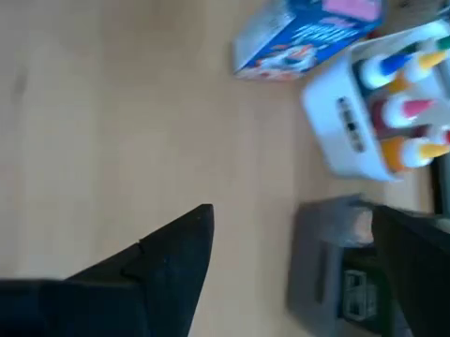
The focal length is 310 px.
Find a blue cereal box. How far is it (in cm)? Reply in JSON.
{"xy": [299, 31], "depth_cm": 23.8}
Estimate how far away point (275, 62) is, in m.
0.29
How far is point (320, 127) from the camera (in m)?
0.34
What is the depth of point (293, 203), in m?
0.33
